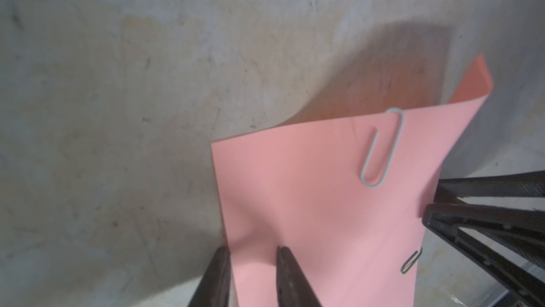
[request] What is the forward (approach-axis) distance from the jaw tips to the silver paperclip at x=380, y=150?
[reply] around 1.0 inches
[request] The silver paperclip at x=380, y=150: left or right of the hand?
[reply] right
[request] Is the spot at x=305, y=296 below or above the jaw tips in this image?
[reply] below
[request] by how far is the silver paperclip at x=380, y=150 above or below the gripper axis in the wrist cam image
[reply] 1.4 inches up
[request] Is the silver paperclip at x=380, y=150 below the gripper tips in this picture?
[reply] no
